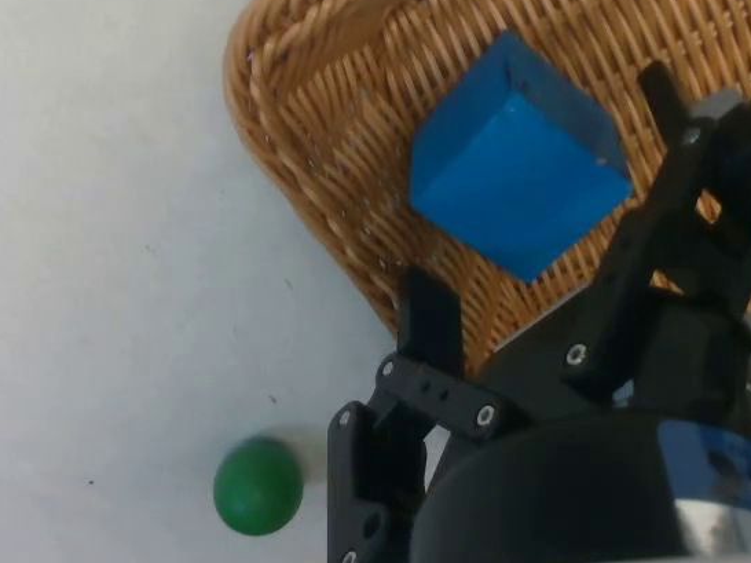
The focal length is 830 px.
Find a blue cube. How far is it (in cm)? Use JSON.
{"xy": [515, 156], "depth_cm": 24.2}
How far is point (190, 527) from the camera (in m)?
0.46
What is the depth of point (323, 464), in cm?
43.2
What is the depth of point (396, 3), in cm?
27.4
